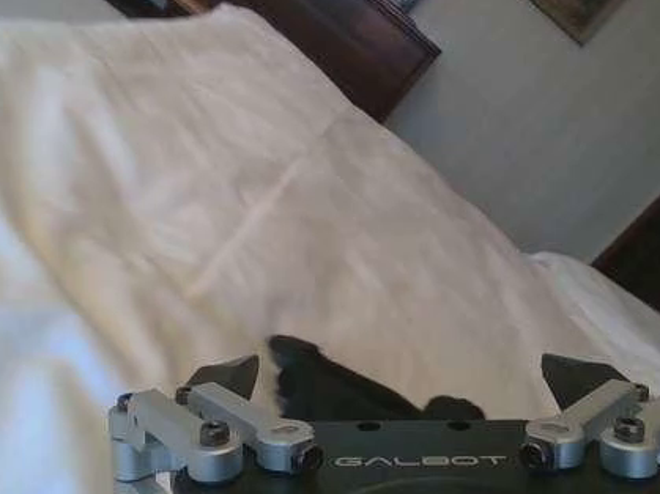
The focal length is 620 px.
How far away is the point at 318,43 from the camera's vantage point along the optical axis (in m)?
2.89

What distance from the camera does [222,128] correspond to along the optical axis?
2.246 ft

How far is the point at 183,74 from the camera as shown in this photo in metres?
0.78

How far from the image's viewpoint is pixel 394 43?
9.382 ft

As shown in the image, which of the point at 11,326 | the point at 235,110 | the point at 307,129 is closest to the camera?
the point at 11,326

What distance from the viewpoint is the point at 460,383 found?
1.904 feet

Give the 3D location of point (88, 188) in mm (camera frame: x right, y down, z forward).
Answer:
(-156, -39, 413)

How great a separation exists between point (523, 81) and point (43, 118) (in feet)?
10.60

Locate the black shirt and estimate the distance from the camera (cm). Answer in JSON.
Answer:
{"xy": [326, 383], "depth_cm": 34.7}

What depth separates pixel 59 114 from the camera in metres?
0.46

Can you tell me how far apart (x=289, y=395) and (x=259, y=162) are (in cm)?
34.8

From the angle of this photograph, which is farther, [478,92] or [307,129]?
[478,92]

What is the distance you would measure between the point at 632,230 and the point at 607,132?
1.885 feet

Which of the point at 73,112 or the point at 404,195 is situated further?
the point at 404,195

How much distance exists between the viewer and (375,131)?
1.33 metres

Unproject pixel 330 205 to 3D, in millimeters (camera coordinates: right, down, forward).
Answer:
(1, -48, 702)

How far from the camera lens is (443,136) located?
11.306 feet

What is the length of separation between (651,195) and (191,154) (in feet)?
11.57
